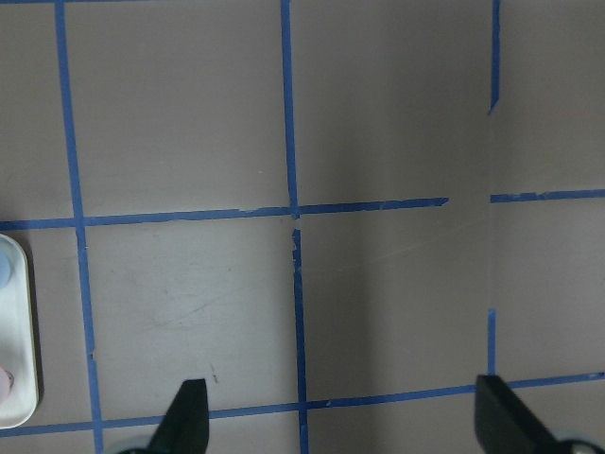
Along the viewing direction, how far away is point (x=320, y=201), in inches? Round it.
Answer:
Approximately 20 inches.
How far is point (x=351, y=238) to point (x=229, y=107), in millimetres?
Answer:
Best guess: 206 millimetres.
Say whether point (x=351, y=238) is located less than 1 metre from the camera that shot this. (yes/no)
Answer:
yes
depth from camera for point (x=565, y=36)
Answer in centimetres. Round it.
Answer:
About 52 centimetres from the camera.
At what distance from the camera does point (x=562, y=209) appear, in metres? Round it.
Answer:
Maybe 0.54 metres.
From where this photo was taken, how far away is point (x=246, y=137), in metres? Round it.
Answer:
Around 0.50 metres.
